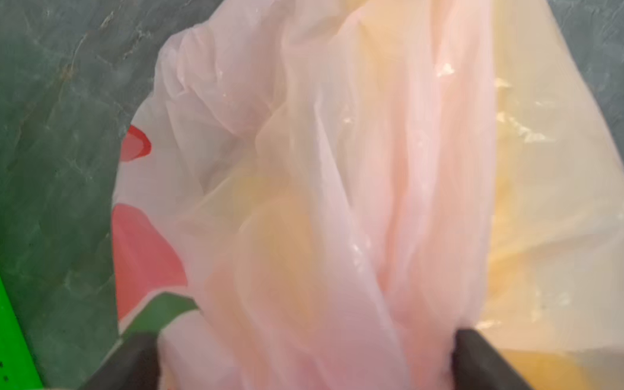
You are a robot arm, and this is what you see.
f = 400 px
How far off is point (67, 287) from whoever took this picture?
~0.254 m
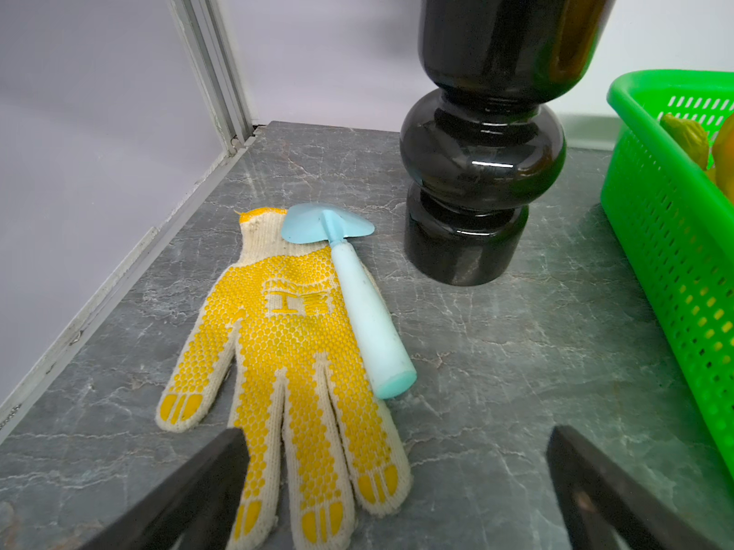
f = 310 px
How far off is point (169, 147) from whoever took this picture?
~0.350 m
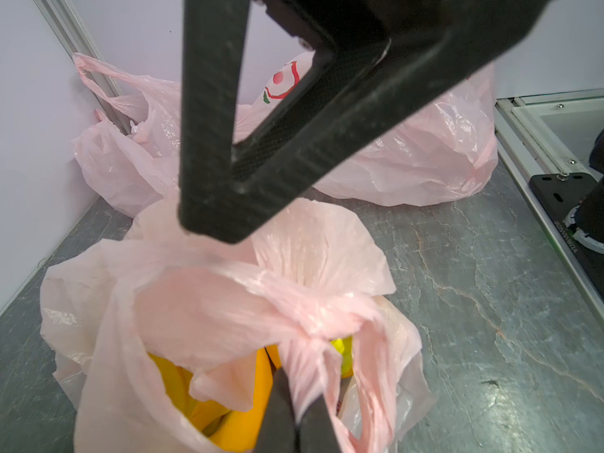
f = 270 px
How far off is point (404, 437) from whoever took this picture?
~0.228 m
